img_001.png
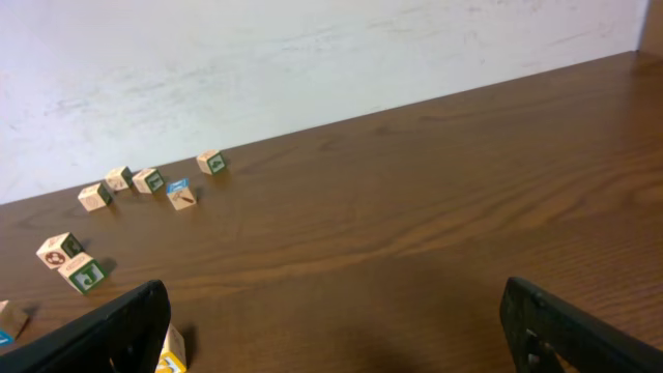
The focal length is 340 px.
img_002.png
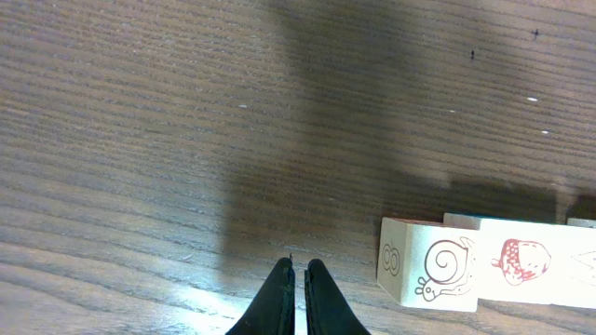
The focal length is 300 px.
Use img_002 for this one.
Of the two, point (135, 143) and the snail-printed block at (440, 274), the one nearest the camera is the snail-printed block at (440, 274).
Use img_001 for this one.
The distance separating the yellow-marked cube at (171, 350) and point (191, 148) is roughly 425mm.
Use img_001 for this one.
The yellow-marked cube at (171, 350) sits 255mm from the camera.
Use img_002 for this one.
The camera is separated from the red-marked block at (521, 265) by 114mm.
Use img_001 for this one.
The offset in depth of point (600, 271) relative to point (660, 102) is -175mm.
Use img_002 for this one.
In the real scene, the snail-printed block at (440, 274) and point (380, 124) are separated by 70mm, point to point.
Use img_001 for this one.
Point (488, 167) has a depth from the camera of 397mm.
